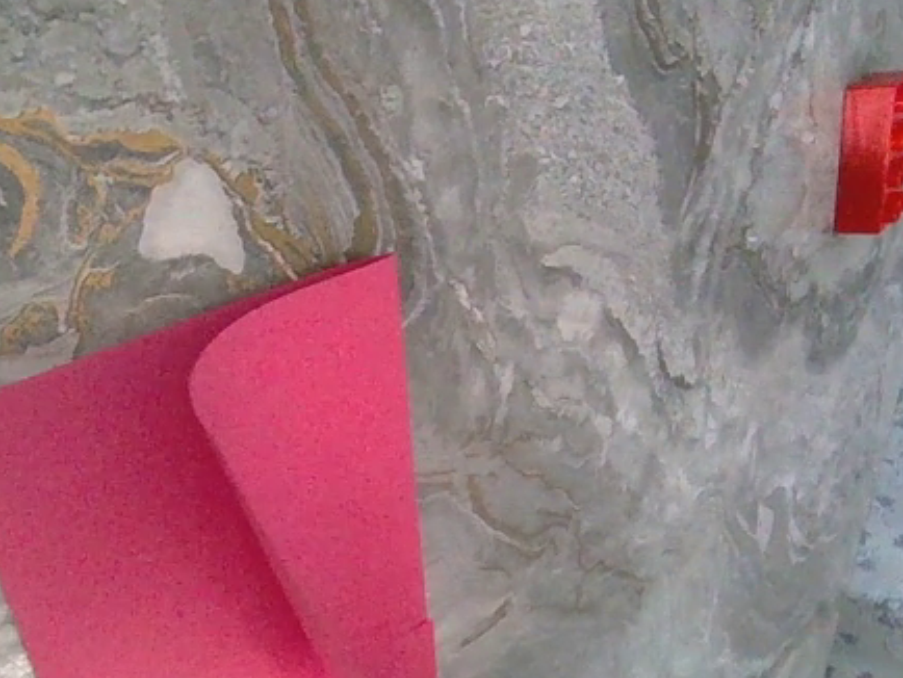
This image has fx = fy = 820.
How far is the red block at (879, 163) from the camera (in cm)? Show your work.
Physical size ≈ 6.7 cm
Opposite edges: (873, 233), (887, 73)
Size in the image = √((887 - 873)² + (233 - 73)²) = 161 px
Distance = focal length · physical size / size in the image = 820 · 6.7 / 161 = 34.1 cm
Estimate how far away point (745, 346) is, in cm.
33.4
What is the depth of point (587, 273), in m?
0.233
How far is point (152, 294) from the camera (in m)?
0.137
